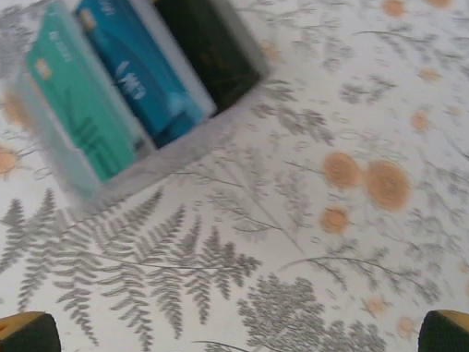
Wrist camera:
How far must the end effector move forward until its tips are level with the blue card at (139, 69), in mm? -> 137 mm
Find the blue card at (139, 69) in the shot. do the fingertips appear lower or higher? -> Lower
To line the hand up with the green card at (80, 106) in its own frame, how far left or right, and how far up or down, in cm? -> 8.7 cm left, then 2.9 cm up
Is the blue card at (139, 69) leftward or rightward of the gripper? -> Left
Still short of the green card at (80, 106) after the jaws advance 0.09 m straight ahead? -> Yes
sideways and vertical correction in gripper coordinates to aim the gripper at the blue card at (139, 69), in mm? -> 53 mm left, then 47 mm up
